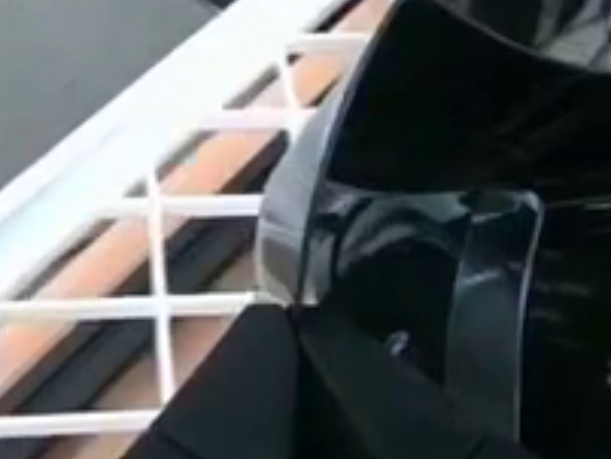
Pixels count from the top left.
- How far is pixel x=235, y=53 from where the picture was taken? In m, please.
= 0.229
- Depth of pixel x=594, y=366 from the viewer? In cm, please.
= 12.8
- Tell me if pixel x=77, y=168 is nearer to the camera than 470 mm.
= Yes
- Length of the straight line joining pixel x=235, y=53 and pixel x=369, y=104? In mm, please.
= 110
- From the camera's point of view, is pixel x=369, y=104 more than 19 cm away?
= No
